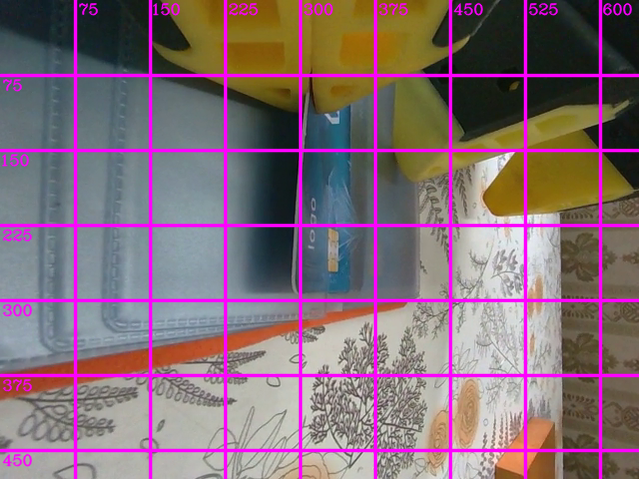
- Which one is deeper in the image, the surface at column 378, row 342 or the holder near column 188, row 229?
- The surface at column 378, row 342.
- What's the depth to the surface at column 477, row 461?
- Approx. 9.2 in.
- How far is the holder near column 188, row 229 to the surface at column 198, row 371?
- Approx. 1.3 in.
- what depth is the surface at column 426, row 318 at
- Approx. 7.1 in.
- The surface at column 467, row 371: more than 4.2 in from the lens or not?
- Yes.
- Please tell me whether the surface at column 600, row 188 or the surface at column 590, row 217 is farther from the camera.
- The surface at column 590, row 217.
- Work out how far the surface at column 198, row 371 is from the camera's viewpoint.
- Approx. 3.4 in.
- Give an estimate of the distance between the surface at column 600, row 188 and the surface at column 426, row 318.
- Approx. 4.1 in.
